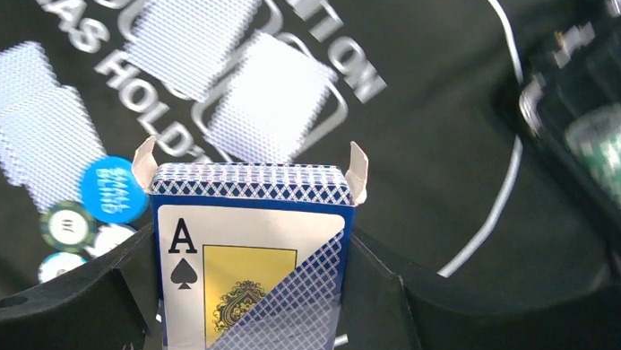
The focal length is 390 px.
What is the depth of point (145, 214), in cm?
29.0
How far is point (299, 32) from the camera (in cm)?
27.4
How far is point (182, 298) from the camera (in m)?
0.136
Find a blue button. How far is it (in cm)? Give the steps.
Position in the image: (115, 198)
Opposite edges: (96, 161), (126, 222)
Size in pixels = sqrt((126 - 96)^2 + (222 - 161)^2) = 68 px
True size ≈ 4.9 cm
Depth = focal length * true size / size in pixels = 390 * 4.9 / 68 = 28.1 cm
